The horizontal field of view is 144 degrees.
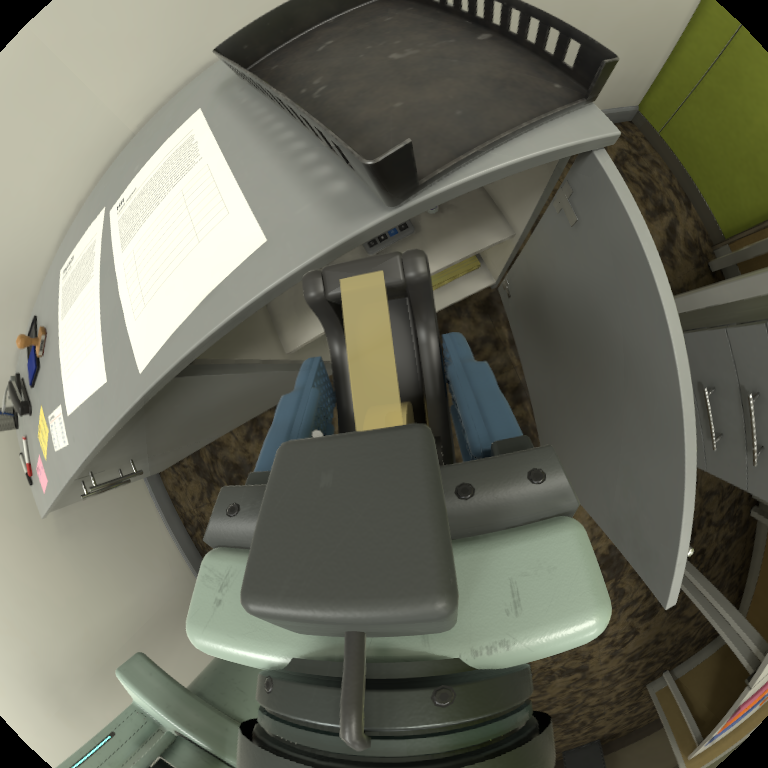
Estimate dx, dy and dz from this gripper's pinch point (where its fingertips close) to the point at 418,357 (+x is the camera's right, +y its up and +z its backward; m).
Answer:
(0.017, 0.005, -0.001)

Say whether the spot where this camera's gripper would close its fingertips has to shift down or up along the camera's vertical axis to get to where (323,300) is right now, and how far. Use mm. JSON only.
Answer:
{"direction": "up", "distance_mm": 29}

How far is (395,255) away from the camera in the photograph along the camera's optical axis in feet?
0.401

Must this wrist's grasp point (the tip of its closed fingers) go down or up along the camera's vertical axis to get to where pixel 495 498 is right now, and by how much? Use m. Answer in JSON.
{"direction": "down", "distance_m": 0.034}

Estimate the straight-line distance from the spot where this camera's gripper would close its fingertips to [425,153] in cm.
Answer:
17.2

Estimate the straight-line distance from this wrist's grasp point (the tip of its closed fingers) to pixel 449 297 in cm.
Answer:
71.6

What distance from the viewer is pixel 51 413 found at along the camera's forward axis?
35.8 centimetres

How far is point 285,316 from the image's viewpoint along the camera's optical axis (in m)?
0.580

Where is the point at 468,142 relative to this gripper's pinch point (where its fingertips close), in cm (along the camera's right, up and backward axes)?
(6.4, 17.8, -2.0)

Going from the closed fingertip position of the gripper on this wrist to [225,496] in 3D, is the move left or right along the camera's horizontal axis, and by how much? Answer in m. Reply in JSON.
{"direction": "left", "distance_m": 0.047}

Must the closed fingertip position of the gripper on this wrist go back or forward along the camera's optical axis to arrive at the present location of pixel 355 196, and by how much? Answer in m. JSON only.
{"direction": "forward", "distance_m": 0.045}

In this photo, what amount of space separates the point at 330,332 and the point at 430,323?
5.0 cm

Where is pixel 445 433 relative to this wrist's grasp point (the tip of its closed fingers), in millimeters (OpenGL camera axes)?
(28, -32, 16)

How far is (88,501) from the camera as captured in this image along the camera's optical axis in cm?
79.8

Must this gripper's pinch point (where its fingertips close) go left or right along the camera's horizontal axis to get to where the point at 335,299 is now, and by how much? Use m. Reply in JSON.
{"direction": "left", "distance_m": 0.022}

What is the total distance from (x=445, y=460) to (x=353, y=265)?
97 mm

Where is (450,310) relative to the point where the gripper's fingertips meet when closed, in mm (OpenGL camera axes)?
(202, 215, -741)

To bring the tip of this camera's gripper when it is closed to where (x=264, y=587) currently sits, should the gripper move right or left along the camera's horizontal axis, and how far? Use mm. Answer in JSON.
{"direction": "left", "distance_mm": 18}

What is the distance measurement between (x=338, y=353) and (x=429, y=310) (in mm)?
51

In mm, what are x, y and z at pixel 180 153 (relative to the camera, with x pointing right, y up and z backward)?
(-253, 287, -243)
